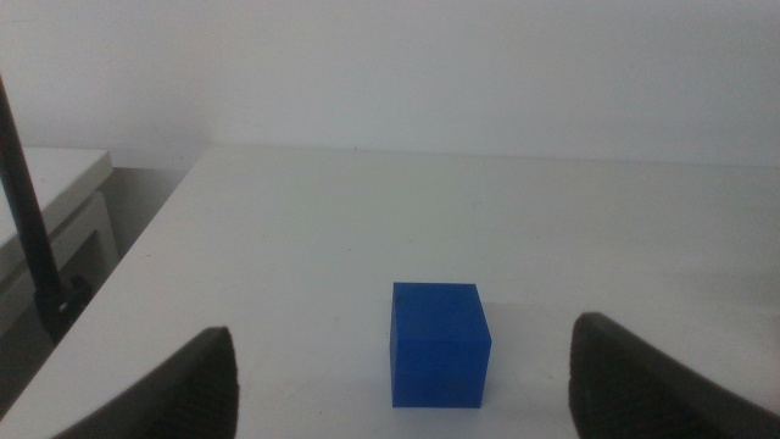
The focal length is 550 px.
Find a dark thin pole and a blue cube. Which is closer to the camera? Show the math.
Dark thin pole: at (17, 182), depth ≈ 41.6 cm
Blue cube: at (440, 334), depth ≈ 28.9 cm
Depths: 28.9 < 41.6
Answer: blue cube
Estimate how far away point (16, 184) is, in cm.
41.6
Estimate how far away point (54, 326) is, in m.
0.448
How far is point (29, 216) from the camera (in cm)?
43.0
